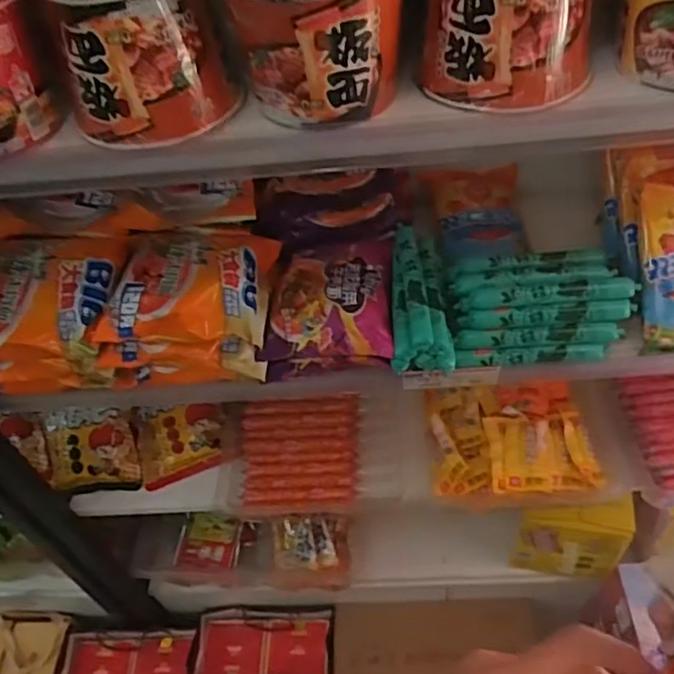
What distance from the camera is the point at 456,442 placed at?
92.9 cm

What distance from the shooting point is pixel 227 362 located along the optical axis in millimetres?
687

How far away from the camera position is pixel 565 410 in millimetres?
916

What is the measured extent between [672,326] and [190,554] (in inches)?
36.32

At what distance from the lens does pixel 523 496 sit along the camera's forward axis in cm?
90.0

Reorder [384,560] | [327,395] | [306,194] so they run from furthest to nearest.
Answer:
[384,560]
[327,395]
[306,194]

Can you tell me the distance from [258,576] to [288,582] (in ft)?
0.196

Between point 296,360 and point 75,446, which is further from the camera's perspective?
point 75,446

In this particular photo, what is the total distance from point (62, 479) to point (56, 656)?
52.5 cm

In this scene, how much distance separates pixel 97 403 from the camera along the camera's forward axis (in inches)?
39.59

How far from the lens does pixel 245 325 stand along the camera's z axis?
65.2cm

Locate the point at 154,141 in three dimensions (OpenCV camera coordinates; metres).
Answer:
(-0.147, -0.157, 0.516)

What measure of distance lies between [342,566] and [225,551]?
9.71 inches

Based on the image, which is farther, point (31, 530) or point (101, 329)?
point (31, 530)

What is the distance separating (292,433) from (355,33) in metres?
0.629

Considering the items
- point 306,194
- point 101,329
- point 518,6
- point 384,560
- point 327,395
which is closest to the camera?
point 518,6

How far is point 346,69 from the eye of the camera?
467 mm

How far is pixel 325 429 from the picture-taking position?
0.963m

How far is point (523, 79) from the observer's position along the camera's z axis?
1.578 ft

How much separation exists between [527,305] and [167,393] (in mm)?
594

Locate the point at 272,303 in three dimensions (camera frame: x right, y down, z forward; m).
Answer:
(-0.071, -0.038, 0.715)

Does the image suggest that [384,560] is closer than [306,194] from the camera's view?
No

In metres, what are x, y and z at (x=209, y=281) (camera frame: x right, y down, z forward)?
(-0.130, -0.057, 0.660)
